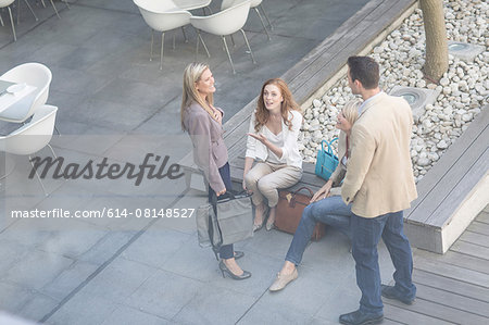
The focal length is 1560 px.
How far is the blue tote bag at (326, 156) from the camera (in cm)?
1256.2
